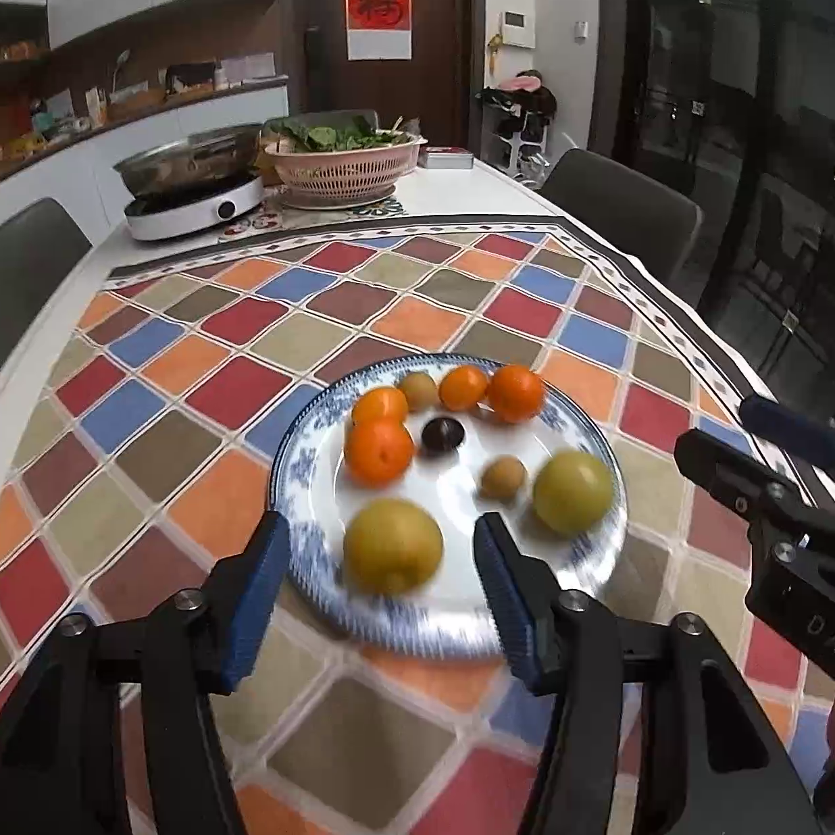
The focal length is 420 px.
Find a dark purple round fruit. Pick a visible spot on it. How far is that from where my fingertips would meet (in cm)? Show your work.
Where the fingertips would meet: at (380, 525), depth ≈ 13.1 cm
Dark purple round fruit: at (444, 435), depth ≈ 25.0 cm
Forward = object depth − fingertip depth = 25.0 − 13.1 = 11.9 cm
Right of the fingertips ≈ 3.8 cm
Down from the fingertips ≈ -2.3 cm
Straight-line distance = √(forward² + right² + down²) = √(11.9² + 3.8² + (-2.3)²) = 12.7 cm
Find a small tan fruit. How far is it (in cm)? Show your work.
Position in the image: (502, 477)
Edges: (497, 501), (509, 455)
Span in pixels = √((509 − 497)² + (501 − 455)²) = 48 px
True span ≈ 2.8 cm
Distance = focal length × true span ÷ span in pixels = 420 × 2.8 ÷ 48 = 24.5 cm
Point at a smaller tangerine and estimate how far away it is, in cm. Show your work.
Position in the image: (380, 407)
Edges: (353, 406), (407, 404)
Span in pixels = √((407 − 353)² + (406 − 404)²) = 54 px
True span ≈ 3.4 cm
Distance = focal length × true span ÷ span in pixels = 420 × 3.4 ÷ 54 = 26.4 cm
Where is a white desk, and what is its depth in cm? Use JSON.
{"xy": [440, 194], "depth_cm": 65.8}
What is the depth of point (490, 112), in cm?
163.1
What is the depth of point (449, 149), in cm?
81.9
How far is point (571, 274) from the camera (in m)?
0.44
